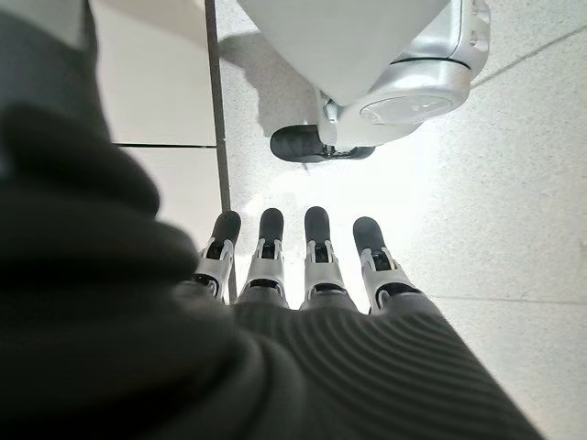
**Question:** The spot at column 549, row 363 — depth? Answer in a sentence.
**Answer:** I'd estimate 48.6 centimetres.

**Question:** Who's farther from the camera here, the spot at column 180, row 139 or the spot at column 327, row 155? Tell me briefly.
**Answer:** The spot at column 327, row 155, by depth.

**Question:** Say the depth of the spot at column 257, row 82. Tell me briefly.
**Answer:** About 49.5 centimetres from the camera.

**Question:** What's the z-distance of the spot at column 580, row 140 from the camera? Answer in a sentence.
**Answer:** It's 41.1 centimetres away.

